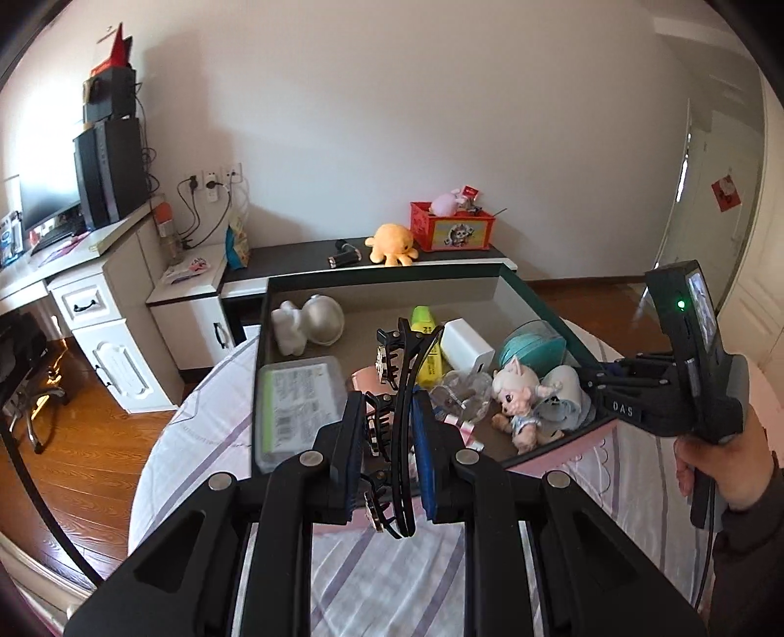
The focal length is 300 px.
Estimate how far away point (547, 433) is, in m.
0.20
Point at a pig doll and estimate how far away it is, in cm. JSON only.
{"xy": [520, 397], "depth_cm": 20.7}
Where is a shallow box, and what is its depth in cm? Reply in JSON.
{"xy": [387, 282], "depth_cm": 33.0}
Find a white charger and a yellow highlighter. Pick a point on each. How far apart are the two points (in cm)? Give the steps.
White charger: pixel (465, 348), depth ≈ 25.2 cm
Yellow highlighter: pixel (430, 370), depth ≈ 26.1 cm
Offset in the image plane ≈ 3.5 cm
Depth offset = 26.1 − 25.2 = 0.9 cm
Distance = √(offset in the image plane² + depth offset²) = √(3.5² + 0.9²) = 3.6 cm
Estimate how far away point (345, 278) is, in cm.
31.5
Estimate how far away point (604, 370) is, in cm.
20.4
